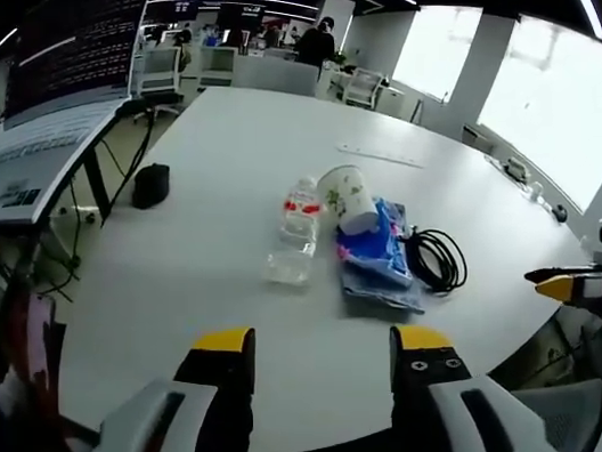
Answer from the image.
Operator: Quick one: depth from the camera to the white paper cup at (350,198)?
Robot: 301 millimeters
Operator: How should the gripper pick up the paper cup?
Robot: Grip it gently around its sides so the thin wall doesn't get crushed.
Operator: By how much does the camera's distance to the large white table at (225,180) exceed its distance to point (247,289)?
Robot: 138 millimeters
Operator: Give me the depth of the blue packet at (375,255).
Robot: 287 millimeters
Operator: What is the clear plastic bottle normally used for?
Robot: It is normally used for holding water or another drink.
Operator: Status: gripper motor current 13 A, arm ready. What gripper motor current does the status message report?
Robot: The status message reports a gripper motor current of 13 A.
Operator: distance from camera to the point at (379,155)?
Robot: 630 millimeters
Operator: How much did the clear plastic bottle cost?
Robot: Can't tell from the photo.
